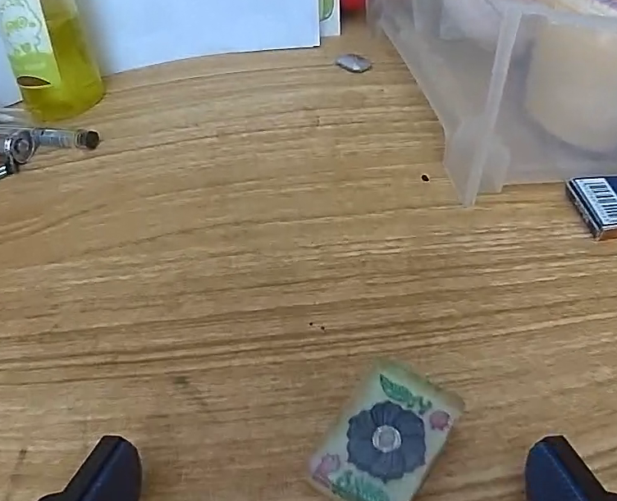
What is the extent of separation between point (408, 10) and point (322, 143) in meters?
0.075

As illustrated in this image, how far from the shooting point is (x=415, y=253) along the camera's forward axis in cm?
16.2

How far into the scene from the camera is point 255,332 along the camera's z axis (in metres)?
0.145

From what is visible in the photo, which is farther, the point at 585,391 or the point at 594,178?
the point at 594,178

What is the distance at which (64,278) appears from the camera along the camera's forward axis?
0.535 ft

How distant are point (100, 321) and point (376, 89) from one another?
160 millimetres

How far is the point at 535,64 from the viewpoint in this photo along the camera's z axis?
132 mm

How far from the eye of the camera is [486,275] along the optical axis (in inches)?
6.08

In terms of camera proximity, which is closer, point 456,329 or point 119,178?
point 456,329

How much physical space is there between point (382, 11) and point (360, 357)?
189mm

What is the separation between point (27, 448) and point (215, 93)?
0.178m

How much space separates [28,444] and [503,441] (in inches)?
5.26

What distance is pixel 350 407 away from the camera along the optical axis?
0.113 metres

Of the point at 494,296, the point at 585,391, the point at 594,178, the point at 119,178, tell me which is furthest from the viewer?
the point at 119,178

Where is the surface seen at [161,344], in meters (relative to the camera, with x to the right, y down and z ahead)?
(-0.044, 0.027, 0.143)

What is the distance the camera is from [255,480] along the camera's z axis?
116 millimetres

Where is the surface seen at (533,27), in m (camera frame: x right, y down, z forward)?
(0.061, -0.064, 0.121)

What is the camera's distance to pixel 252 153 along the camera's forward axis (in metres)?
0.200

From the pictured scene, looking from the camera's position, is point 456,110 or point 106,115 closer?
point 456,110

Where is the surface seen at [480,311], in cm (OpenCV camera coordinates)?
(5.2, 1.8, 14.5)

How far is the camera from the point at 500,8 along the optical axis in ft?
0.397

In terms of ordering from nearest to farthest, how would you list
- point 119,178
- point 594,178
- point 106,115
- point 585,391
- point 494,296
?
point 585,391
point 494,296
point 594,178
point 119,178
point 106,115

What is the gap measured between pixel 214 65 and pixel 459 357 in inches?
7.89
